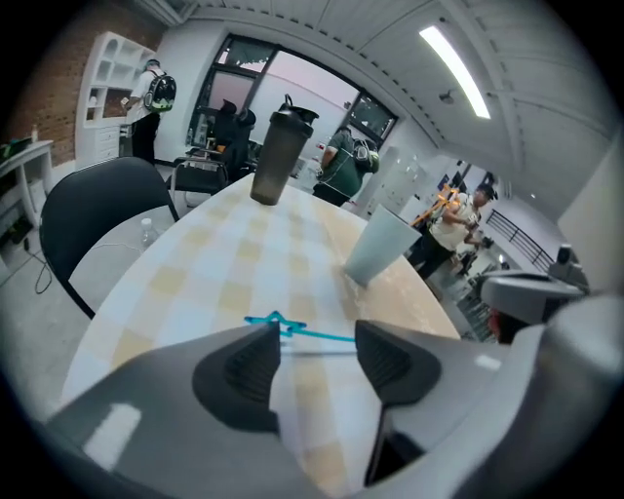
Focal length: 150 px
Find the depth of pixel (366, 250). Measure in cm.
Pixel (366, 250) is at a depth of 21.4 centimeters.
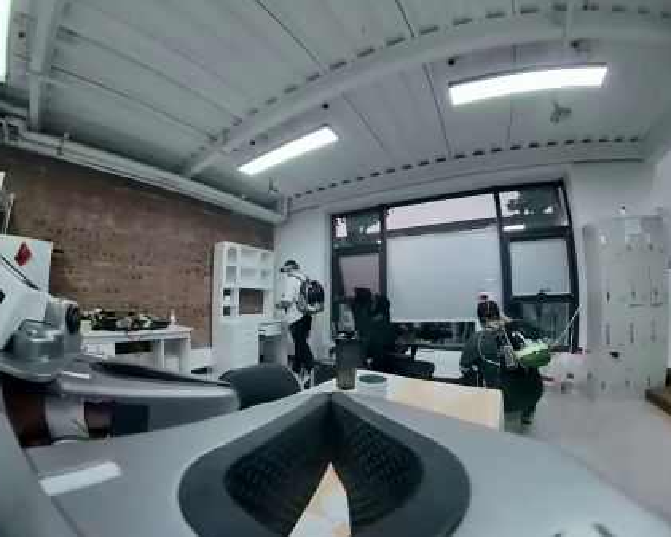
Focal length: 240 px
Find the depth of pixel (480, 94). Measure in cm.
Pixel (480, 94) is at a depth of 144.0 centimeters.
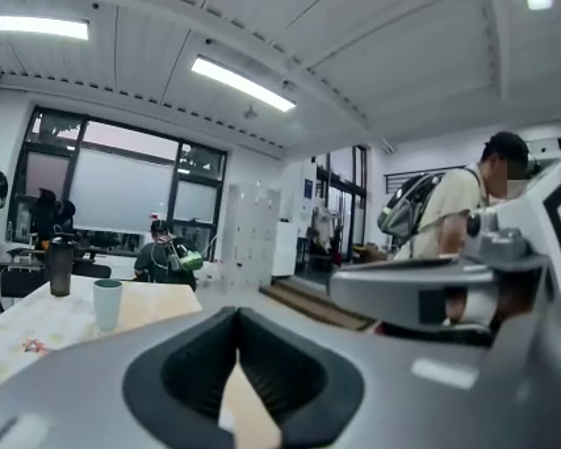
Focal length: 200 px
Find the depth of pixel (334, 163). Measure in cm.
Pixel (334, 163) is at a depth of 389.9 centimeters.
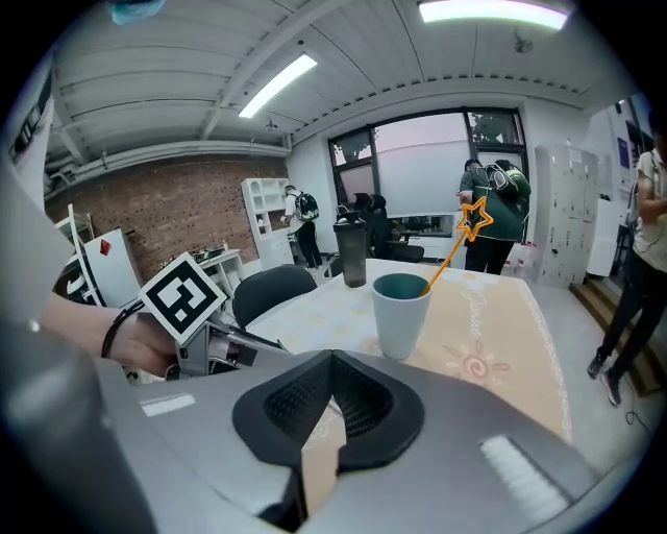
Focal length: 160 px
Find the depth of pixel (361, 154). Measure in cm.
Pixel (361, 154) is at a depth of 258.7 centimeters.
